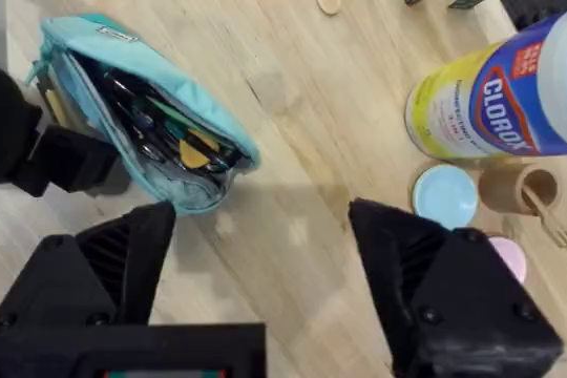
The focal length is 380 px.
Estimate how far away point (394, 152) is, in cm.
45.2
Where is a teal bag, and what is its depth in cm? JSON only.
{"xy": [139, 116], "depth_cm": 38.1}
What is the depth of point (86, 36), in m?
0.335
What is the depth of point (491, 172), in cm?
45.4
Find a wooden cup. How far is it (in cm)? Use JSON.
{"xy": [518, 189], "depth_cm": 41.2}
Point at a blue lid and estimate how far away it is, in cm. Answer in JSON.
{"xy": [444, 194], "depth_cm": 45.1}
